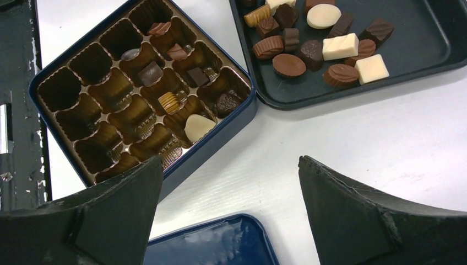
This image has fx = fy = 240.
Q: Which half, top or bottom, does the gold compartment liner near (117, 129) occupy after the frame is given a three-quarter turn clockwise?
A: Bottom
Q: If the gold compartment liner switched sides relative to the gripper, would it end up on the camera's right?
A: Yes
